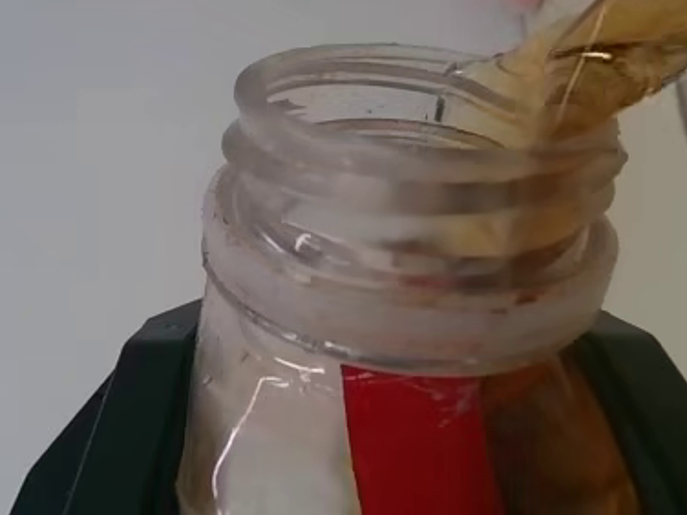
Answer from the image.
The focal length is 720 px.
> What's the depth of point <121, 360> in this frame? Use millimetres. Answer in JSON.
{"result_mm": 73}
> I'm wondering how far point <324, 388> is from point <121, 360>. Use millimetres. Answer in JSON.
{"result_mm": 23}
> Guess how far point <176, 472> is from the lens. Use millimetres. Answer in JSON.
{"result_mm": 65}
> What's the depth of point <324, 388> in this frame? Use millimetres. Answer in JSON.
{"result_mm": 64}
> Estimate the camera's range to point <338, 338>. Use millimetres. Answer in JSON.
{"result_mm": 64}
> How far is point <212, 309> from me, looking through this camera? Use millimetres. Answer in JSON.
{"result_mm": 71}
> Tell me the distance between the camera and point <192, 351>. Use millimetres. Answer in JSON.
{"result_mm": 72}
> Where along the depth axis is point <174, 493>, counting from the camera? Use millimetres. Answer in JSON.
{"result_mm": 64}
